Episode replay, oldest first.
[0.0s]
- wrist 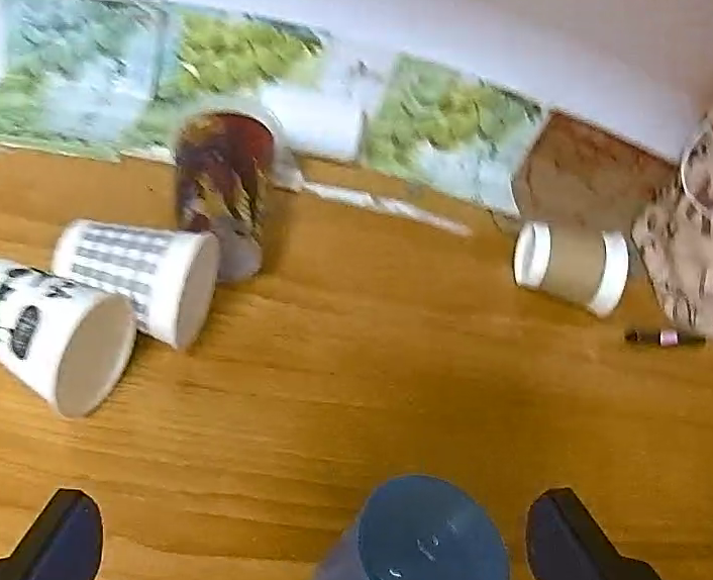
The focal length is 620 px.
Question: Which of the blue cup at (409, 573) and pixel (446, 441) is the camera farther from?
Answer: pixel (446, 441)

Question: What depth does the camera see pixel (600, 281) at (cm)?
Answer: 48.2

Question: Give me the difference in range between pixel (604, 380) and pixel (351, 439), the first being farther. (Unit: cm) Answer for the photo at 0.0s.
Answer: 10.8

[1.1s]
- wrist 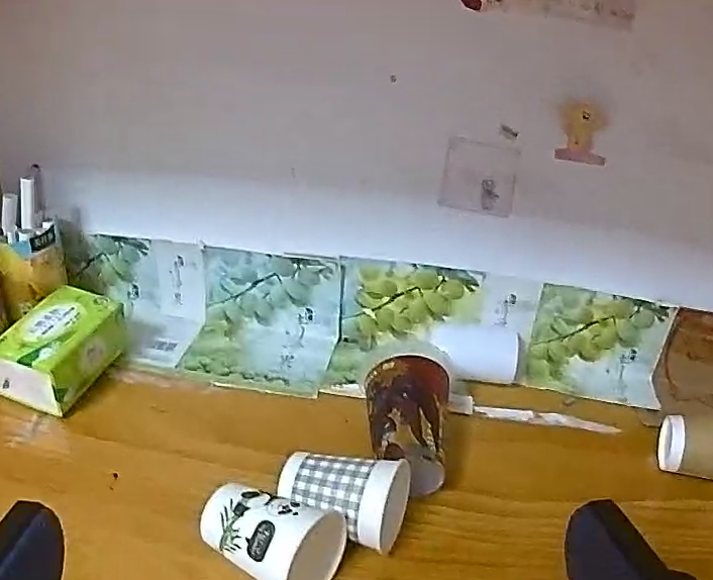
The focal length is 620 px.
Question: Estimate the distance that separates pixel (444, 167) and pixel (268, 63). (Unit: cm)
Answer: 19.4

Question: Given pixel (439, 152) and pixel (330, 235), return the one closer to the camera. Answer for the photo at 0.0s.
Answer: pixel (330, 235)

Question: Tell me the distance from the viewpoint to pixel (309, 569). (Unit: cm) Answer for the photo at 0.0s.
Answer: 30.0

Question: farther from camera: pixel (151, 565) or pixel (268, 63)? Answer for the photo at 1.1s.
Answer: pixel (268, 63)

